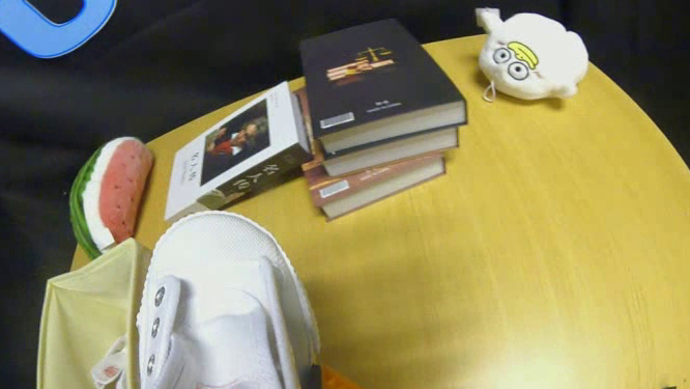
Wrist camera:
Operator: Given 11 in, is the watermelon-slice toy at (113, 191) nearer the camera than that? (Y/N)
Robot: N
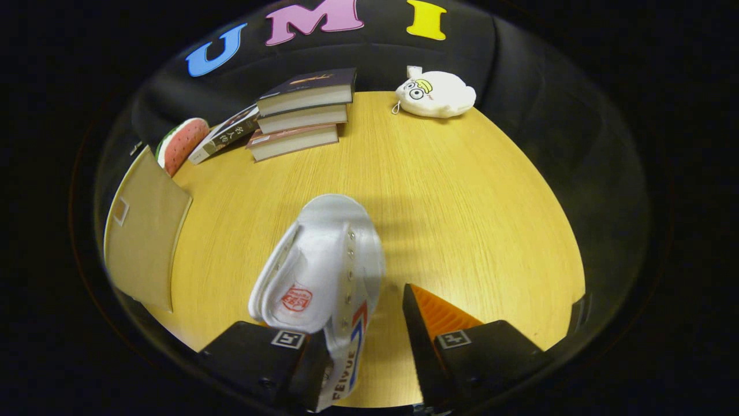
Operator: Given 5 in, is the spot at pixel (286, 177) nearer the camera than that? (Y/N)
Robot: N
